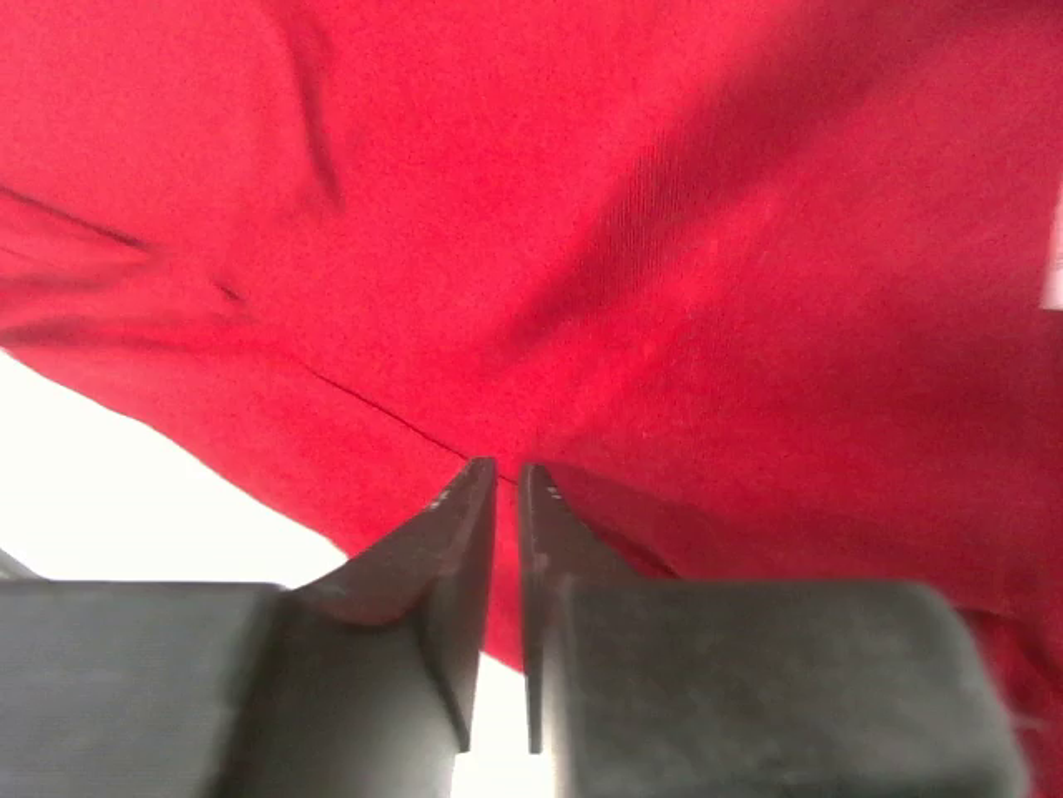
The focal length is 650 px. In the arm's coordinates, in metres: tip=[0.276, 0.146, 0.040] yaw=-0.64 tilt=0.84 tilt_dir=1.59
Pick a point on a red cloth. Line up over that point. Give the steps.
Red cloth: pixel (665, 251)
Going straight down, the gripper lands at: (504, 481)
Gap right in the image ≈ 0.028 m
Gap up in the image ≈ 0.051 m
Image right, in the arm's axes = (cos(yaw), sin(yaw)) = (cos(-0.64), sin(-0.64)) = (0.802, -0.597)
Image up, in the arm's axes = (-sin(yaw), cos(yaw)) = (0.597, 0.802)
Move = gap right × image right + gap up × image up = 0.028 × (0.802, -0.597) + 0.051 × (0.597, 0.802) = (0.053, 0.024) m
New position = tip + move = (0.276, 0.146) + (0.053, 0.024) = (0.329, 0.170) m
Distance to move = √(0.053² + 0.024²) = 0.058 m
Lined up before moving (within 0.02 m)? 0.058 ≥ 0.02, so no
